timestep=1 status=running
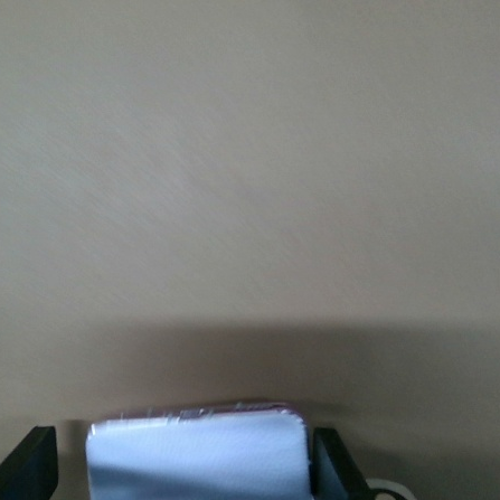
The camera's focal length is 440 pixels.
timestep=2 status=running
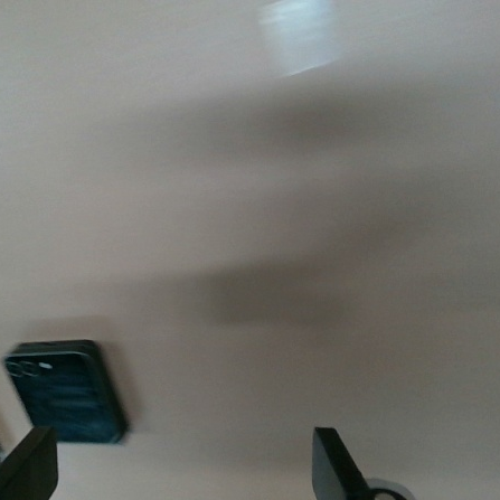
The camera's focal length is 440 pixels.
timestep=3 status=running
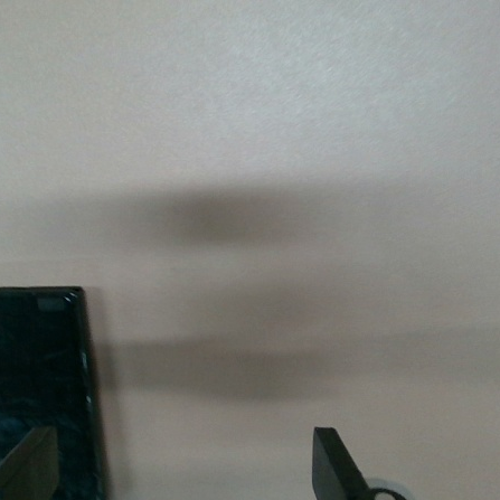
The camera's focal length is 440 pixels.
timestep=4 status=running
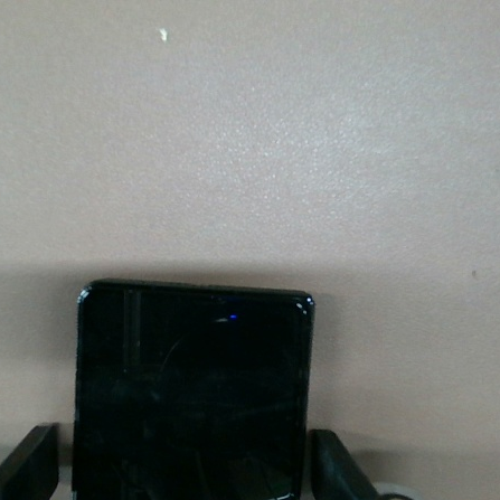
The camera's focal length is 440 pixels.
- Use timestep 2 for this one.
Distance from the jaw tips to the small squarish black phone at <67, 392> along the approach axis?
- Approximately 13.8 cm
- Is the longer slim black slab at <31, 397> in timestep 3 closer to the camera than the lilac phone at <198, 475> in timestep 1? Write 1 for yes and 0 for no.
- 0
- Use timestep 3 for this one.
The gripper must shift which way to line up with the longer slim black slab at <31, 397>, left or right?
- Left
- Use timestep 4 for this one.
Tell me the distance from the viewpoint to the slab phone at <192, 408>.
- Approximately 13.0 cm
